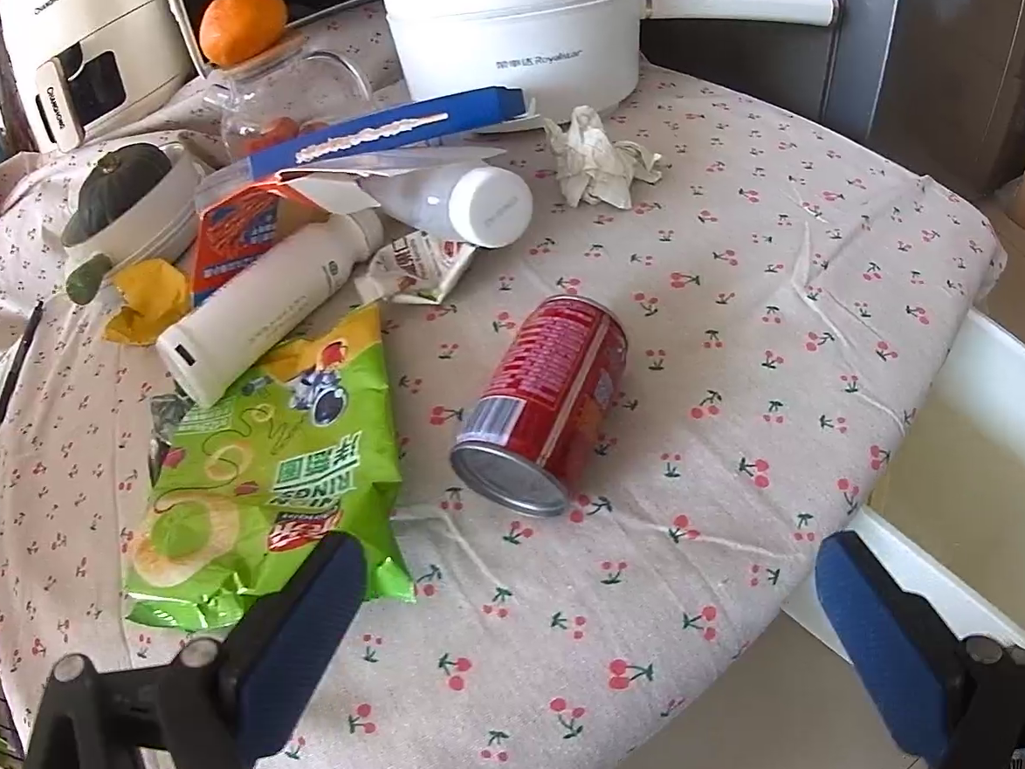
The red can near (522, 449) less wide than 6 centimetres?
Yes
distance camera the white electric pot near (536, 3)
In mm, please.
311 millimetres
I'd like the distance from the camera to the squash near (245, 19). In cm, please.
29.4 centimetres
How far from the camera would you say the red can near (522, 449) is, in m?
0.189 metres
